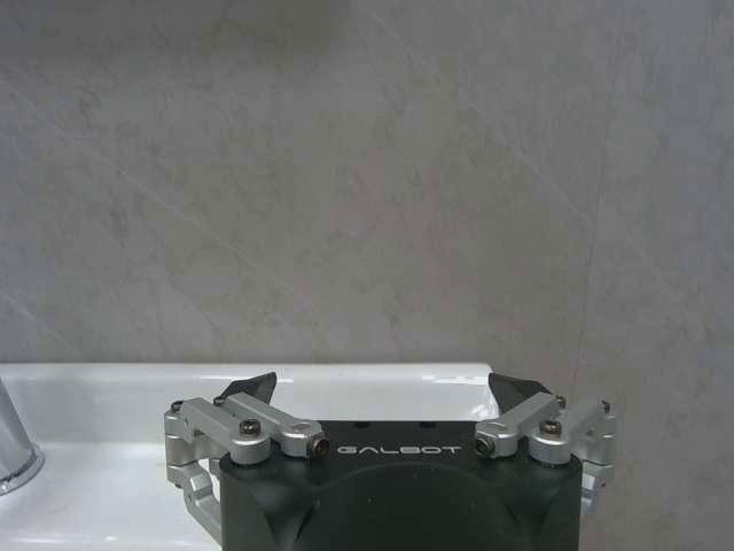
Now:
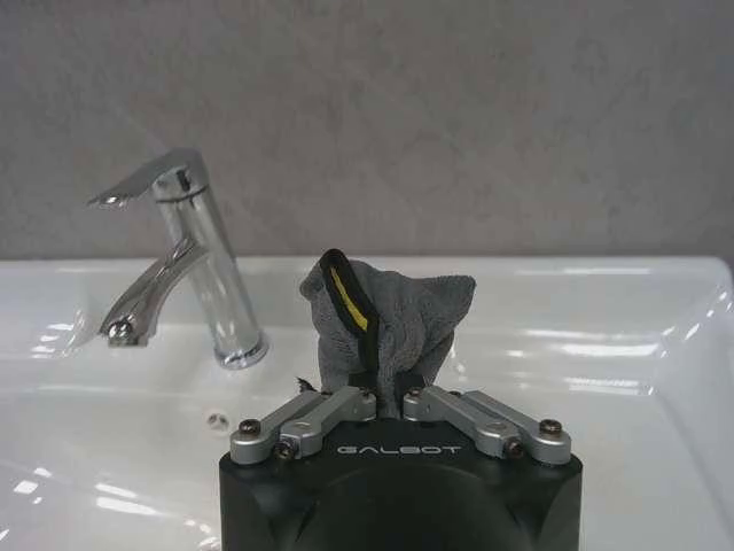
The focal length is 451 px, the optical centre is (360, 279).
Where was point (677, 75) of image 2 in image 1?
[423, 202]
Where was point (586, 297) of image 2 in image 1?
[370, 404]
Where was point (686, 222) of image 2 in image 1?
[457, 330]
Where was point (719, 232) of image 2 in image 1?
[486, 339]
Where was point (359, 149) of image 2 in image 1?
[147, 256]
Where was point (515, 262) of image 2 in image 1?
[306, 368]
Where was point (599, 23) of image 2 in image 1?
[351, 156]
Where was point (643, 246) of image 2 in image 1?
[425, 352]
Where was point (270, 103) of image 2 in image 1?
[53, 208]
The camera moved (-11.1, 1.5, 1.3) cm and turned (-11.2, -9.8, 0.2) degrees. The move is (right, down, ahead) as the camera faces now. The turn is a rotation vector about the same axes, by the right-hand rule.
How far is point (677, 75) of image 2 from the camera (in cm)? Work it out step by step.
Same point in image 1: (423, 202)
Lens distortion: small
Without the rotation = (423, 202) rotated by (11.2, 9.8, -0.2) degrees = (510, 101)
Parallax in x = 510 - 677 = -167 px
Pixels from centre = 510 - 360 = 150 px
Depth = (focal length * move right - pixels from centre * move ahead) / parallax = (451 * (-11.1) - 150 * 1.3) / (-167) = (-5006.1 - 195) / (-167) = -5201.1 / (-167) = 31.1 cm
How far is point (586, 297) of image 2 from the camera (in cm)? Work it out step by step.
Same point in image 1: (370, 404)
Lens distortion: small
Without the rotation = (370, 404) rotated by (11.2, 9.8, -0.2) degrees = (447, 314)
Parallax in x = 447 - 586 = -139 px
Pixels from centre = 447 - 360 = 87 px
Depth = (focal length * move right - pixels from centre * move ahead) / parallax = (451 * (-11.1) - 87 * 1.3) / (-139) = (-5006.1 - 113.1) / (-139) = -5119.2 / (-139) = 36.8 cm
